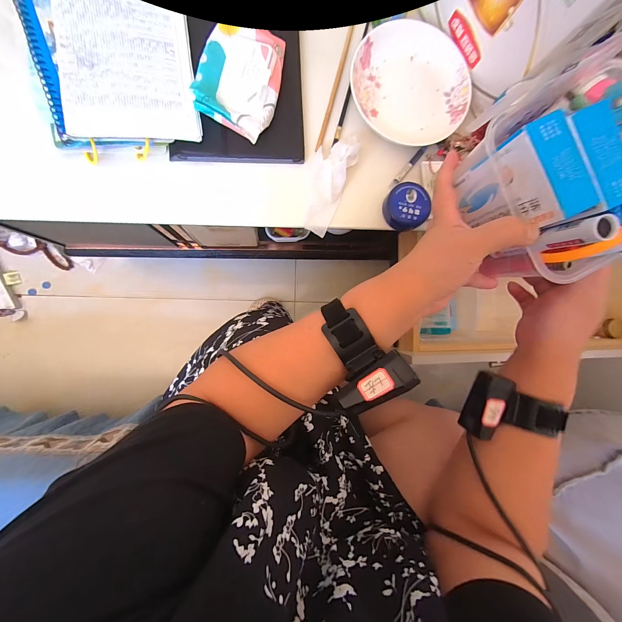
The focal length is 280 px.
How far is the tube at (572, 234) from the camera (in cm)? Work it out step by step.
Opposite edges: (535, 244), (620, 224)
True size: about 6.3 cm
Size in pixels = sqrt((620 - 535)^2 + (244 - 224)^2) = 87 px
Distance from the camera = focal length * true size / size in pixels = 280 * 6.3 / 87 = 20.3 cm
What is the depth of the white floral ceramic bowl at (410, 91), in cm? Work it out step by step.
Opposite edges: (410, 18), (411, 147)
True size: about 19.3 cm
Size in pixels = sqrt((411 - 410)^2 + (147 - 18)^2) = 129 px
Distance from the camera = focal length * true size / size in pixels = 280 * 19.3 / 129 = 41.9 cm
